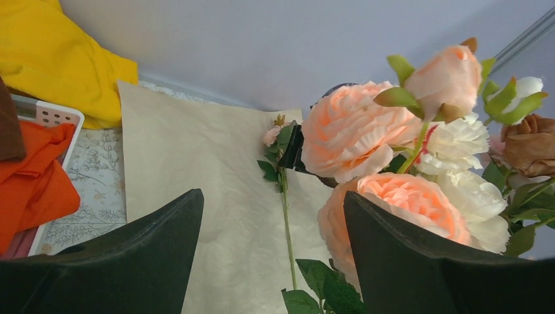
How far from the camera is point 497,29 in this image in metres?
0.780

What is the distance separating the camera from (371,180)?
149mm

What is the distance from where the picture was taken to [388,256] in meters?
0.092

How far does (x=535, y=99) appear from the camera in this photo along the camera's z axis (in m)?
0.177

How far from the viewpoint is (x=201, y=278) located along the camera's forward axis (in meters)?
0.473

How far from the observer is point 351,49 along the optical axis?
0.755 m

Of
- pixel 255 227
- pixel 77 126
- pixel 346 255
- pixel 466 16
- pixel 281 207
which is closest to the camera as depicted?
pixel 346 255

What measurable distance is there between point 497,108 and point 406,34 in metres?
0.660

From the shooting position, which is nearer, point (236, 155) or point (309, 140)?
point (309, 140)

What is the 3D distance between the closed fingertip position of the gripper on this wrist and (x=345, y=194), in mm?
38

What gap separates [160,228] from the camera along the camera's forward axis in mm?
95

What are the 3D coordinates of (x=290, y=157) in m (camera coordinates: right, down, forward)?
(0.027, -0.005, 0.637)

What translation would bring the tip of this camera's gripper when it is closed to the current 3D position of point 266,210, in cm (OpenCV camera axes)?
(-2.6, 9.5, 48.1)

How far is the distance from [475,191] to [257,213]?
0.479 meters

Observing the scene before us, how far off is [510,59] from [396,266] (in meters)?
1.051

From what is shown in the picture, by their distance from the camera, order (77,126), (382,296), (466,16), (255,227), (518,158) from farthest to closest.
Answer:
(466,16)
(255,227)
(77,126)
(518,158)
(382,296)

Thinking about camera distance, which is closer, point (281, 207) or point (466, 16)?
point (281, 207)

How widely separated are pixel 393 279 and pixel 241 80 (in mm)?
748

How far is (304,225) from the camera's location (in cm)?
65.9

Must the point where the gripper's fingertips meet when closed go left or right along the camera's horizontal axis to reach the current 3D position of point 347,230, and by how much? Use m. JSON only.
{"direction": "right", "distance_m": 0.037}

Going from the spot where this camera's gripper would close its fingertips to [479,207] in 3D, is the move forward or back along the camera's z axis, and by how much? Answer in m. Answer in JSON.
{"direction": "forward", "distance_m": 0.022}

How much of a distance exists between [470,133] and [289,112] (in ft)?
2.421

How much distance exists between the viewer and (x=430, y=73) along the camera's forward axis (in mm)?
110

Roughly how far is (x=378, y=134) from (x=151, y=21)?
647 mm

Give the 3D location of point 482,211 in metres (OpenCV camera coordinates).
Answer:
(0.126, 0.032, 0.173)

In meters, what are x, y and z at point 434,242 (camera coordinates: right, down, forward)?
(0.045, 0.024, 0.081)

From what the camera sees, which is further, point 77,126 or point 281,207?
point 281,207
